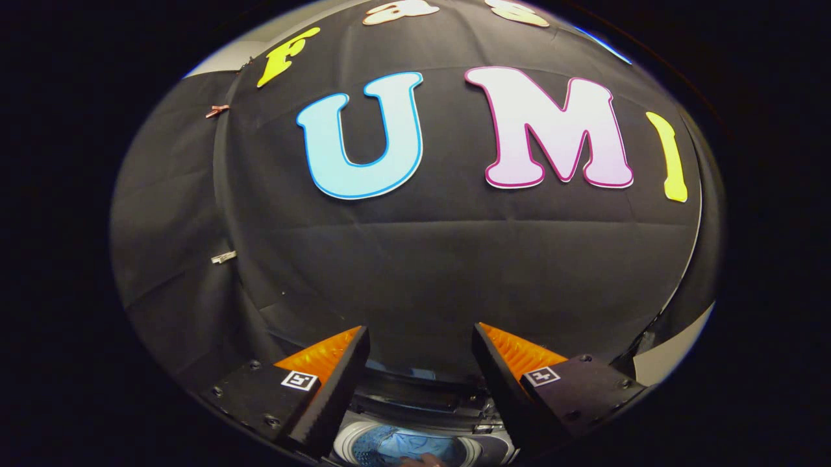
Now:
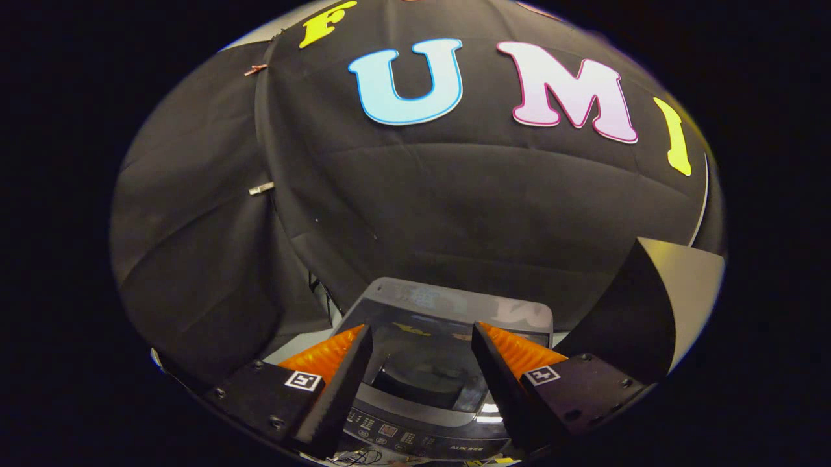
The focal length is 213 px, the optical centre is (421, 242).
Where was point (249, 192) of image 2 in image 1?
[212, 260]
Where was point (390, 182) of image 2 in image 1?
[349, 265]
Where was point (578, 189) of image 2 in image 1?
[566, 259]
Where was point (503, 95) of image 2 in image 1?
[473, 148]
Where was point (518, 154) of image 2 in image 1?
[493, 229]
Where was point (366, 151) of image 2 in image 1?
[320, 228]
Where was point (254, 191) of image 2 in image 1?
[216, 260]
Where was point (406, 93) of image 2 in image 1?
[357, 156]
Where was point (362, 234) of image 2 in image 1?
[328, 314]
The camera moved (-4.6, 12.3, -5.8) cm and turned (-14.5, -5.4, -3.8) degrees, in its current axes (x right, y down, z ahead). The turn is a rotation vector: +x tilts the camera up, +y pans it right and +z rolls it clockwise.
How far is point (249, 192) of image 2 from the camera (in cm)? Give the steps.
Same point in image 1: (212, 260)
Lens distortion: too large to triangulate
Estimated depth ~ 62.6 cm
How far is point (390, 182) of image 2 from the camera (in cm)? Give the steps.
Same point in image 1: (349, 265)
Lens distortion: too large to triangulate
Estimated depth ~ 60.1 cm
